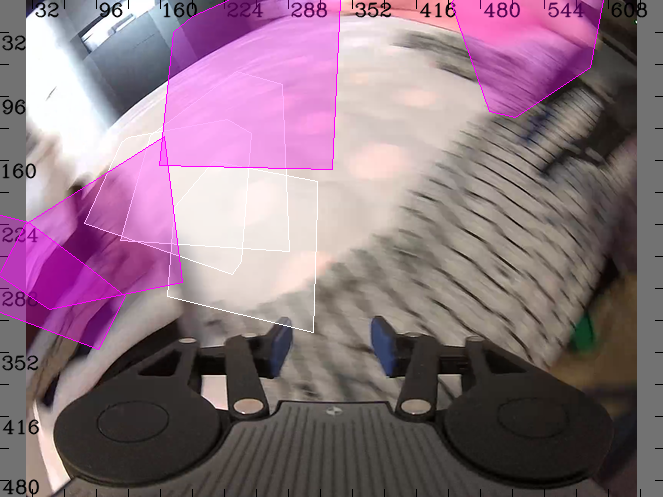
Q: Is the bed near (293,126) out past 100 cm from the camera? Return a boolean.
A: false
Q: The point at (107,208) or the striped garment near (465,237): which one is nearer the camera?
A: the point at (107,208)
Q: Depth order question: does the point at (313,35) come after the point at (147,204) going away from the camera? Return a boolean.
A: true
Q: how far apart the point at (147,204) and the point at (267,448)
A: roughly 56.2 cm
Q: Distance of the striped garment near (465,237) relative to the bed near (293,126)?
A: roughly 34.6 cm
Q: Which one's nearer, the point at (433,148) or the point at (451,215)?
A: the point at (451,215)
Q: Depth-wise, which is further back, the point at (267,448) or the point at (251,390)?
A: the point at (251,390)
